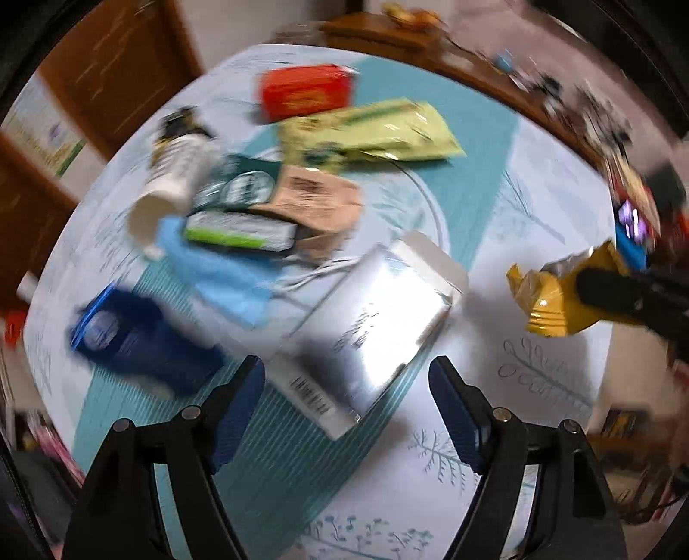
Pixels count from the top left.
the depth at the white box at pixel (370, 328)? [centimeters] -> 14.2 centimeters
How far is the point at (410, 78) from me, looking through this camera? [centimeters] -> 25.1 centimeters
Please report the distance between the lens and the point at (295, 229). [centimeters] -> 14.1 centimeters
What's the straight distance from the point at (200, 390) over to the white box at pixel (370, 328)? [centimeters] -> 12.6 centimeters
What's the z-distance of the point at (422, 191) from the camera? [centimeters] -> 19.6 centimeters
What's the depth to the point at (154, 124)? [centimeters] -> 25.3 centimeters
Distance of the point at (353, 104) from the lens? [centimeters] -> 23.1 centimeters
